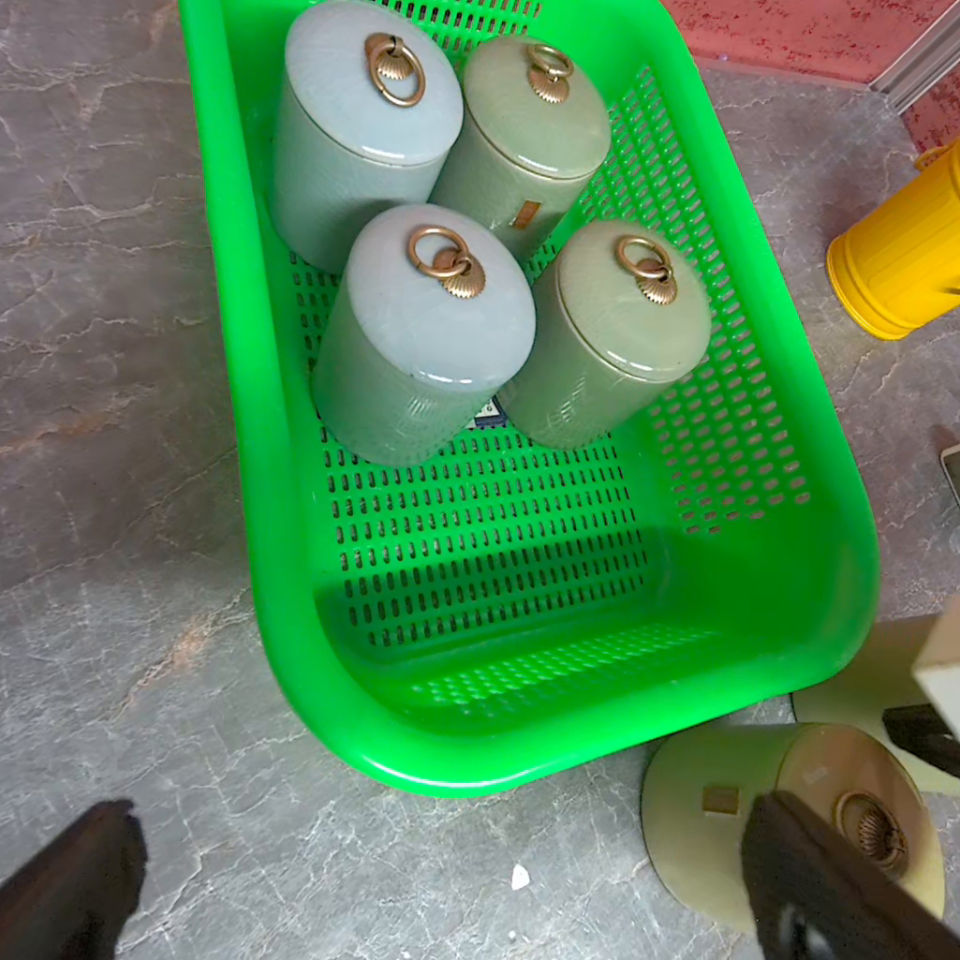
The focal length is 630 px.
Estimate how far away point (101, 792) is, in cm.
23.3
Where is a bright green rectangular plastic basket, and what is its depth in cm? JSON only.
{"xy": [515, 604], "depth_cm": 31.2}
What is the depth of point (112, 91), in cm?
33.0
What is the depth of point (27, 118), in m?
0.31
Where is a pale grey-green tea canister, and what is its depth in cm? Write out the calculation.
Location: (621, 296)
Edge pixels: (537, 281), (657, 397)
Size in the image = sqrt((657 - 537)**2 + (397 - 281)**2) = 167 px
Physical size ~ 7.3 cm
Distance from the camera = focal length * physical size / size in the image = 630 * 7.3 / 167 = 27.5 cm
